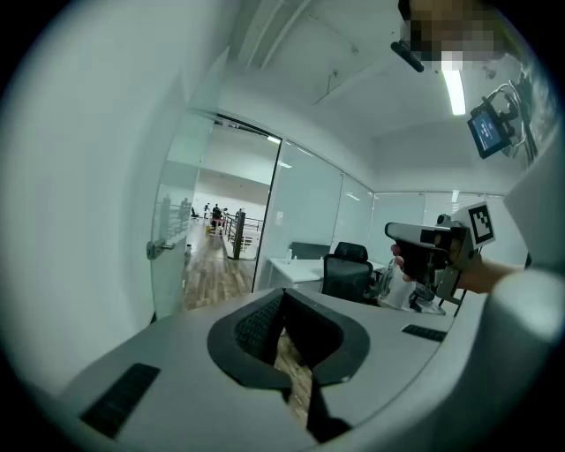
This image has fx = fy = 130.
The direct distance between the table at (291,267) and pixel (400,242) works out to 4.4 feet.
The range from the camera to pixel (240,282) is 7.4 feet.
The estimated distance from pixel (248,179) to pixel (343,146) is 7.4 feet.
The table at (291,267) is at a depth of 4.8 feet.
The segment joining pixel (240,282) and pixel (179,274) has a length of 4.6 feet.
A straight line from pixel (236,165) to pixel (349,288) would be 10.7 feet long.
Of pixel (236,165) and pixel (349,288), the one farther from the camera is pixel (236,165).
